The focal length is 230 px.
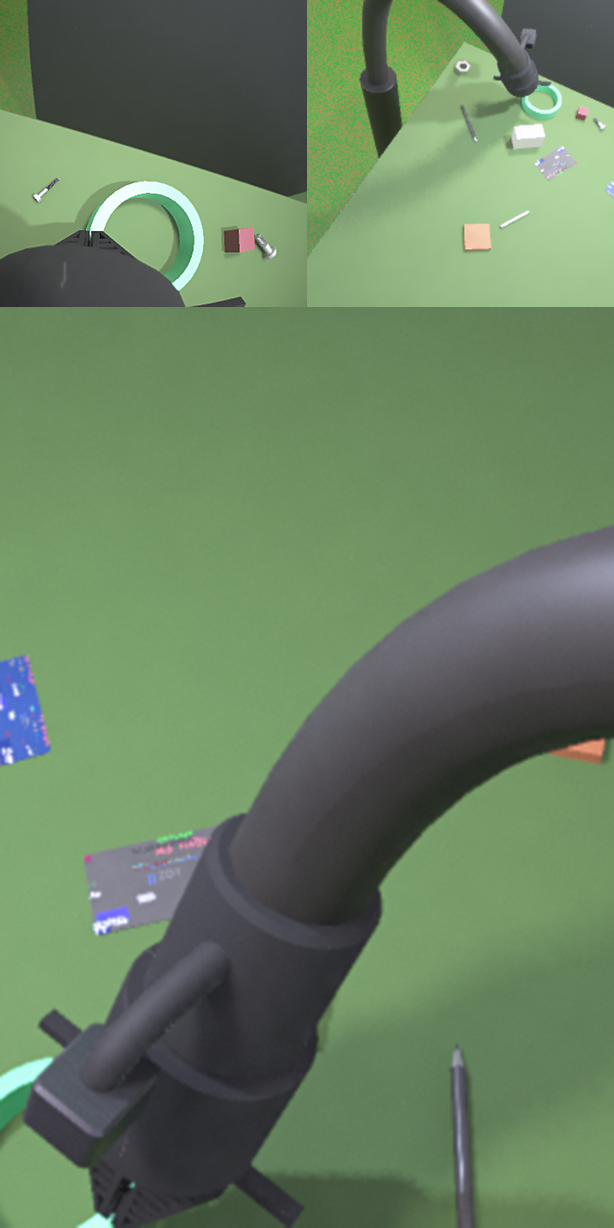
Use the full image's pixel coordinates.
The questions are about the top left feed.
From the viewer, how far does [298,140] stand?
0.696 meters

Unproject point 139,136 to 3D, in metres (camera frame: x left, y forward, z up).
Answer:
(0.051, 0.836, 0.064)

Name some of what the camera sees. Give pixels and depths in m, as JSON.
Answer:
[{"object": "bolt", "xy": [45, 190], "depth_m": 0.161}, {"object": "cube", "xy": [239, 240], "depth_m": 0.198}]

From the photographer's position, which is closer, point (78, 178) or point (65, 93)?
point (78, 178)

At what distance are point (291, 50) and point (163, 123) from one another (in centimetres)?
44.8

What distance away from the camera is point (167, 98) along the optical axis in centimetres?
61.9

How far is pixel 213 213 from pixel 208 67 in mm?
379

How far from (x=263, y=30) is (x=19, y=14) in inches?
65.46

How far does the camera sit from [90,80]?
1.902 ft

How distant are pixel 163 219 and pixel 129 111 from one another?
1.774 feet

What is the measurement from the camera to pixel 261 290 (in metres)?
0.217

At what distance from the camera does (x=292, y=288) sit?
0.239m

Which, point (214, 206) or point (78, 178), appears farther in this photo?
point (214, 206)

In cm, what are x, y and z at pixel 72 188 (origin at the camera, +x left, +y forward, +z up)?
(6.5, 17.5, -2.9)

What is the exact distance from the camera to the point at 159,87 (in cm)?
58.0

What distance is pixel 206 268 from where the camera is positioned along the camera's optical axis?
19.9cm

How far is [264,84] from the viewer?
0.510 m

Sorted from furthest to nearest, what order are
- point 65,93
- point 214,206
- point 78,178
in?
point 65,93, point 214,206, point 78,178
